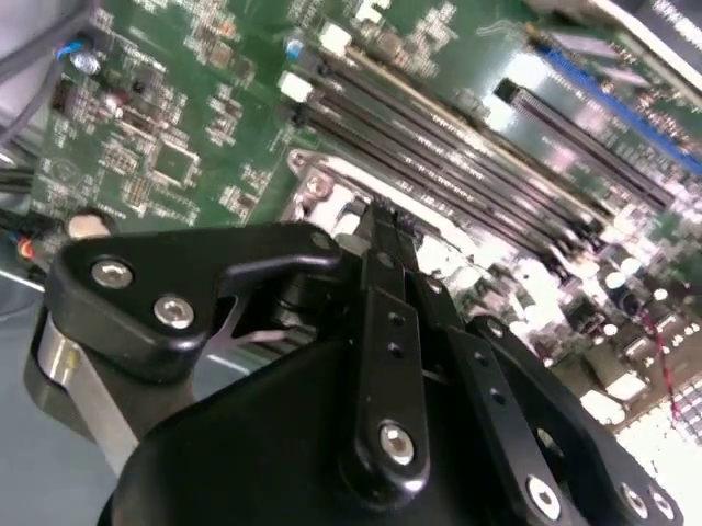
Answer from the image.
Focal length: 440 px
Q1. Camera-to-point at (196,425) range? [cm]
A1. 5.9 centimeters

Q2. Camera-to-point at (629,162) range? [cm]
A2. 18.2 centimeters

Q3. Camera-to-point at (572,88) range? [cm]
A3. 17.0 centimeters

